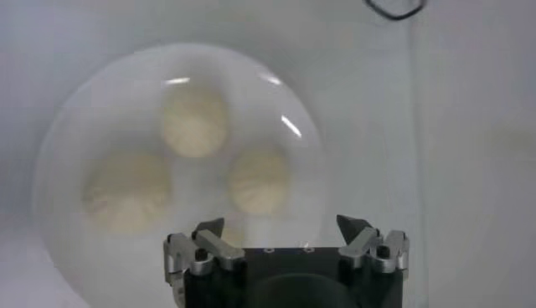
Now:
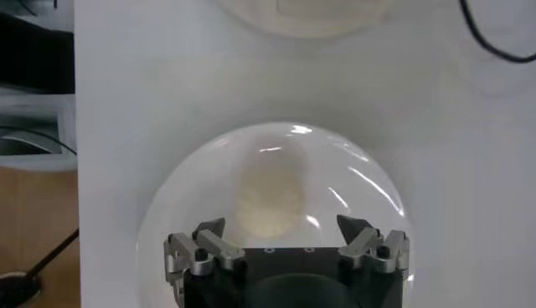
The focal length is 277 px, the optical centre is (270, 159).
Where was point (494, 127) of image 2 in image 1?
[360, 85]
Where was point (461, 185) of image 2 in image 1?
[343, 127]
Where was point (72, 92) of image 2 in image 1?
out of view
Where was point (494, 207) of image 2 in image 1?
[367, 145]
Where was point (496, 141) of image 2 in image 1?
[362, 95]
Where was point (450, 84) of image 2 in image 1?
[328, 49]
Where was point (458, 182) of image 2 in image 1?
[341, 125]
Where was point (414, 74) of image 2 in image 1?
[302, 37]
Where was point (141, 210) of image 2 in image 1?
[37, 148]
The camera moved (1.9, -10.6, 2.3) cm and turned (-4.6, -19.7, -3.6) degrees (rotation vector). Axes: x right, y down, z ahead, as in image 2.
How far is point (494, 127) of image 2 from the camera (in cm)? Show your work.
In image 1: (360, 85)
Lens distortion: small
With the camera's turn undone = (360, 85) rotated by (4.6, 19.7, 3.6) degrees = (496, 53)
Disparity in y = 53 - 127 = -74 px
Pixels from centre = 53 - 159 = -106 px
Depth = (focal length * move down - pixels from centre * move ahead) / disparity = (277 * (-10.6) - (-106) * 2.3) / (-74) = (-2936.2 - (-243.8)) / (-74) = -2692.4 / (-74) = 36.4 cm
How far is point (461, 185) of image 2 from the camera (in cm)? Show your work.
In image 1: (343, 127)
Lens distortion: small
With the camera's turn undone = (343, 127) rotated by (4.6, 19.7, 3.6) degrees = (465, 105)
Disparity in y = 105 - 185 = -80 px
Pixels from centre = 105 - 159 = -54 px
Depth = (focal length * move down - pixels from centre * move ahead) / disparity = (277 * (-10.6) - (-54) * 2.3) / (-80) = (-2936.2 - (-124.2)) / (-80) = -2812 / (-80) = 35.1 cm
